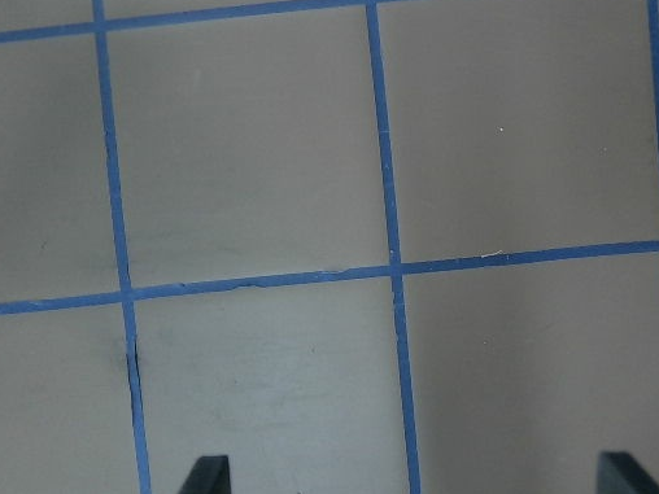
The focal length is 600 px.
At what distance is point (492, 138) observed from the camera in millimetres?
517

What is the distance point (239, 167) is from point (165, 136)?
71 mm

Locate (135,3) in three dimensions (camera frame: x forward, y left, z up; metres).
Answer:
(0.541, 0.171, 0.215)

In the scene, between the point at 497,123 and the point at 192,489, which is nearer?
the point at 192,489

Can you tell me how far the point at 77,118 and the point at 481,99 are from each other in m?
0.358

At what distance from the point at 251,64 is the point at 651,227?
0.379m

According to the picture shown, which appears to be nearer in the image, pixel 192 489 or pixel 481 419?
pixel 192 489

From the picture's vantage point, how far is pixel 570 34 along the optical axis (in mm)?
510

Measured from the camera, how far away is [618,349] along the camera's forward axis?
0.512 m

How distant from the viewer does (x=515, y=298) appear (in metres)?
0.518

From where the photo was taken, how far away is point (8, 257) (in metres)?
0.555

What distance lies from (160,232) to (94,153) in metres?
0.092

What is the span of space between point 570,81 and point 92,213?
0.436 m

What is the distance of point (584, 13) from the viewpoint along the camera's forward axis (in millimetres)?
508

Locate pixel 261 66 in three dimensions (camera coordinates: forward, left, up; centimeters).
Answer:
(53.3, 6.0, 15.9)

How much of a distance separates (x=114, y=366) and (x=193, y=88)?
0.844ft

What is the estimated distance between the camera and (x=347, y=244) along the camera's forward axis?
530 mm

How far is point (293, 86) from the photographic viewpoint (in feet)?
1.741

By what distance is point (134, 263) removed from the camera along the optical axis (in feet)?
1.791

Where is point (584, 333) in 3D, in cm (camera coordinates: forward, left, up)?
(51.4, -22.3, -7.6)

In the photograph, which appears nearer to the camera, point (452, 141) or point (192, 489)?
point (192, 489)
